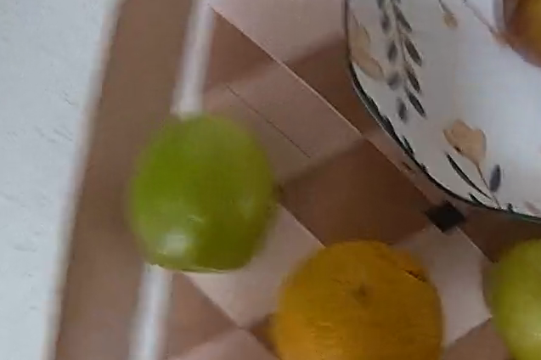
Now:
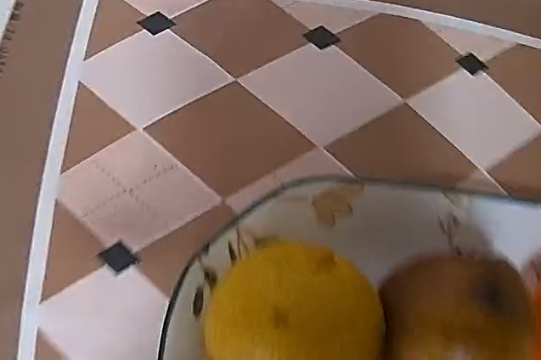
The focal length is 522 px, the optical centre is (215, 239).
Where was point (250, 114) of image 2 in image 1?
out of view
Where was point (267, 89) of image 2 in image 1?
out of view
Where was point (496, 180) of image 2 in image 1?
out of view
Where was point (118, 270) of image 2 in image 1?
out of view
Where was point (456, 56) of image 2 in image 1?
out of view
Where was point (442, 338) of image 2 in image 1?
out of view
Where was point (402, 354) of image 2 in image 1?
out of view
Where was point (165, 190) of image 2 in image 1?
out of view
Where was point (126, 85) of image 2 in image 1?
out of view
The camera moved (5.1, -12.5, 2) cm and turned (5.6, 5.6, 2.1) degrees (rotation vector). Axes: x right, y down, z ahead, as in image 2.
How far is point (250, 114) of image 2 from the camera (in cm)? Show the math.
Same point in image 1: out of view, so can't triangulate
Depth ≈ 23.5 cm
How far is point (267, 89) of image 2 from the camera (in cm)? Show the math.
Same point in image 1: out of view, so can't triangulate
Depth ≈ 23.7 cm
